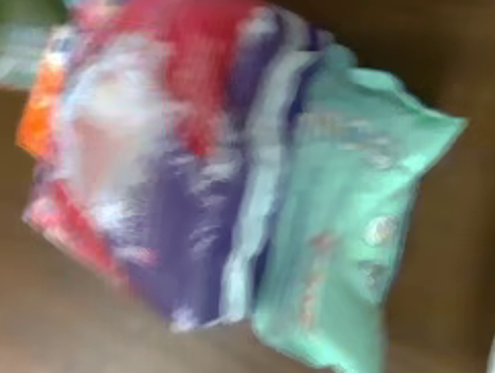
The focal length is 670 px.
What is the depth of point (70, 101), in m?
0.292
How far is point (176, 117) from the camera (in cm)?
26.1
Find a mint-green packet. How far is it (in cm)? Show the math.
Position in the image: (371, 138)
Edge pixels: (314, 366), (393, 76)
Apparent size = sqrt((393 - 314)^2 + (366 - 76)^2) = 301 px
True size: about 10.9 cm
Distance from the camera = focal length * true size / apparent size = 670 * 10.9 / 301 = 24.3 cm
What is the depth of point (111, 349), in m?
0.361
